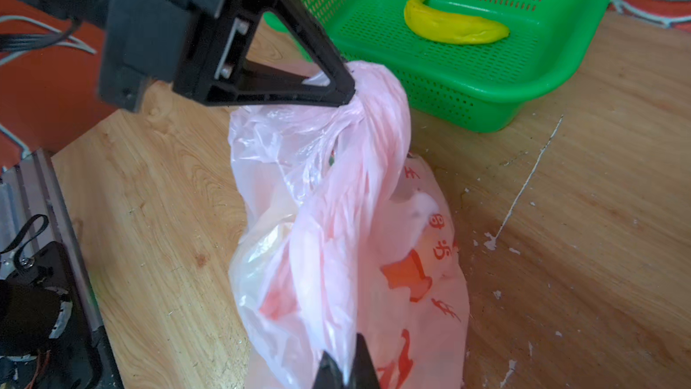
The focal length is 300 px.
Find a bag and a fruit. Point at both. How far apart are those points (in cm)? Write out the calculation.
Bag: pixel (344, 262), depth ≈ 9.5 cm
Fruit: pixel (441, 26), depth ≈ 40.4 cm
Difference across the image ≈ 25.7 cm
Depth difference = 40.4 − 9.5 = 30.9 cm
Straight-line distance = √(difference across the image² + depth difference²) = √(25.7² + 30.9²) = 40.2 cm
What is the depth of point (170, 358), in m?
0.294
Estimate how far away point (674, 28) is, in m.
0.388
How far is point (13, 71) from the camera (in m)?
0.433
